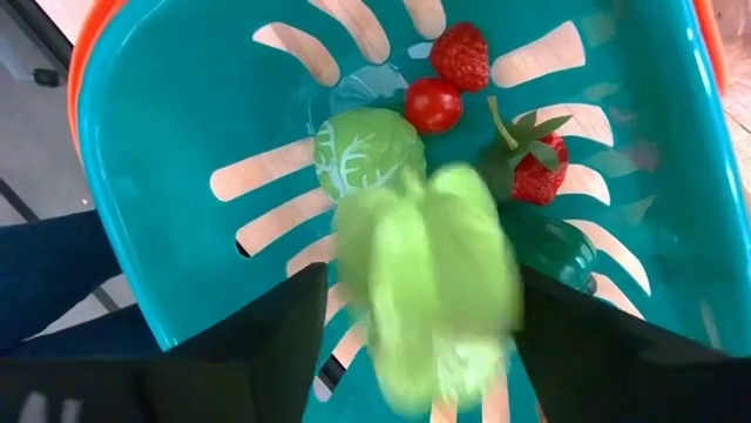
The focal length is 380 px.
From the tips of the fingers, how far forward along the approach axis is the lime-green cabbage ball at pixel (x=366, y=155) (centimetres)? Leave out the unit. 5.6
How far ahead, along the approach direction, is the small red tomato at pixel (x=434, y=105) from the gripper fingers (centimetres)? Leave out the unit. 7.0
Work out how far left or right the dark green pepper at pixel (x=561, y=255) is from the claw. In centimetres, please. 5.8 to the right
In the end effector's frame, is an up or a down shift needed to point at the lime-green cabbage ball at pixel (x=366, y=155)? up
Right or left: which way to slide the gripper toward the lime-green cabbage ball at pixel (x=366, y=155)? left
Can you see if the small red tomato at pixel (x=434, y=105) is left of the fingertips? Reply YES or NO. NO.
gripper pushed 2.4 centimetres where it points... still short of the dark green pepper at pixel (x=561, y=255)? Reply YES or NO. YES.
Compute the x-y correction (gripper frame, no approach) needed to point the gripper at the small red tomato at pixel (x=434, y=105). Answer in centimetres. 1.1 to the right; 4.2 up
